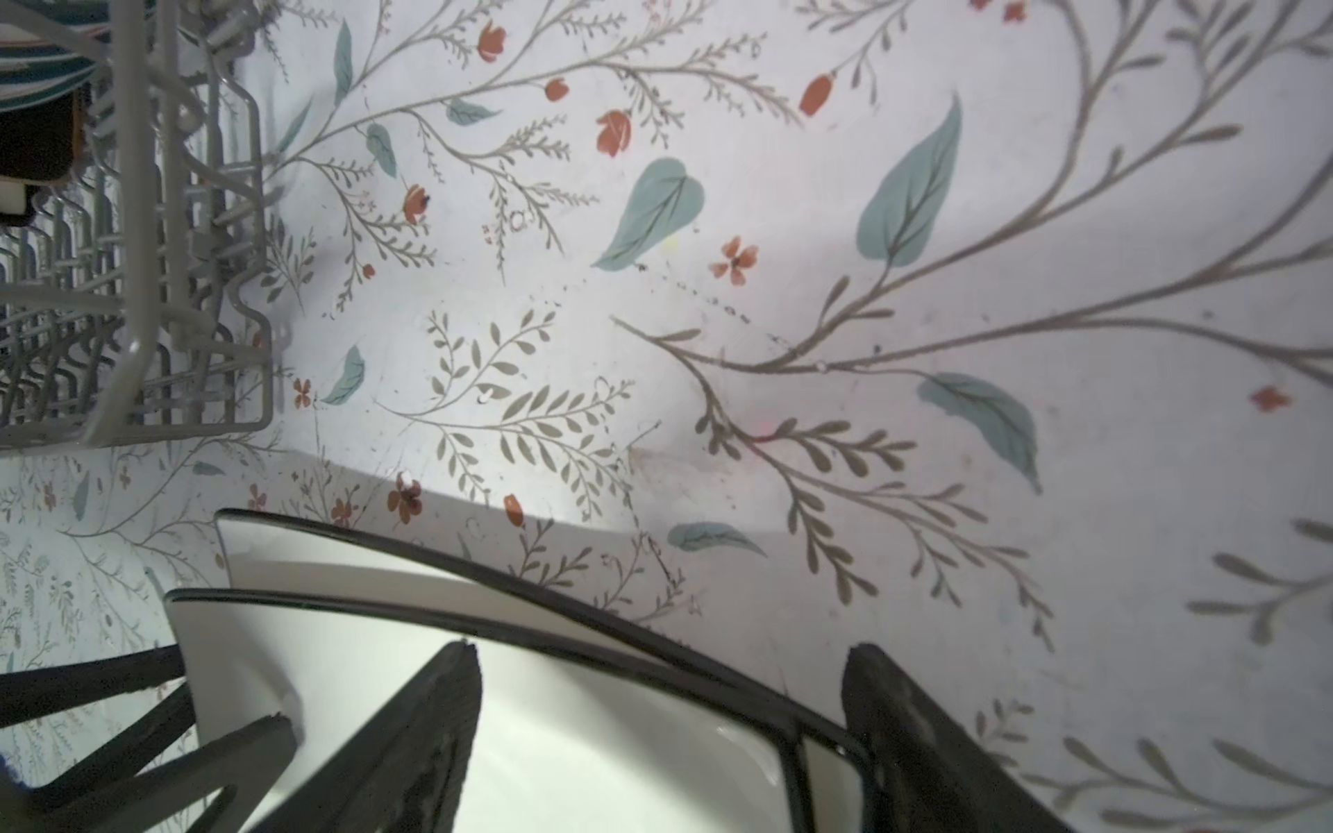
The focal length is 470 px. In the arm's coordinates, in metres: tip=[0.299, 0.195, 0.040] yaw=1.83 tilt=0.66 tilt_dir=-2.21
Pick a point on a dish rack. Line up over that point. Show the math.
Dish rack: at (136, 351)
Spot straight below the gripper: (701, 621)
Gap right in the image: about -0.122 m
Gap up in the image: about 0.063 m
Image right, in the arm's axes = (cos(yaw), sin(yaw)) = (cos(1.83), sin(1.83)) = (-0.256, 0.967)
Image up, in the arm's axes = (-sin(yaw), cos(yaw)) = (-0.967, -0.256)
Move = gap right * image right + gap up * image up = -0.122 * (-0.256, 0.967) + 0.063 * (-0.967, -0.256) = (-0.030, -0.134) m
Goal = tip + move = (0.299, 0.195) + (-0.030, -0.134) = (0.269, 0.061) m
Distance to move = sqrt((-0.030)^2 + (-0.134)^2) = 0.137 m
Lined up before the move (within 0.02 m)? 0.137 >= 0.02, so no
